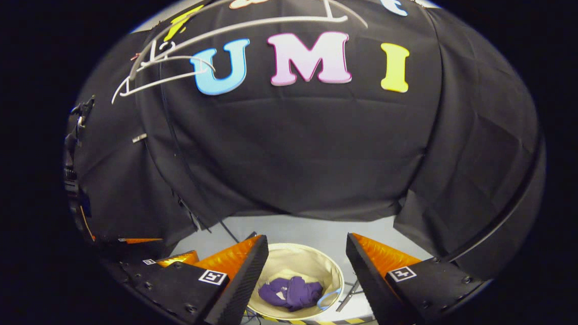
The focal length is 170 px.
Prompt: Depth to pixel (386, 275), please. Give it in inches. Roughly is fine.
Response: 2 in.

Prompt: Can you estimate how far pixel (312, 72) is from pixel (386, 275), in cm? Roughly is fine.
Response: 69 cm.

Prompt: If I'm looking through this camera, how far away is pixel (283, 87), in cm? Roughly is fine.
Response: 61 cm.

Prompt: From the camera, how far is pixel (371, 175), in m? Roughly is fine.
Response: 0.84 m.

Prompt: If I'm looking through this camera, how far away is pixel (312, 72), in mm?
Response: 551 mm.

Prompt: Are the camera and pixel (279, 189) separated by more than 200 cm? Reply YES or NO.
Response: NO.

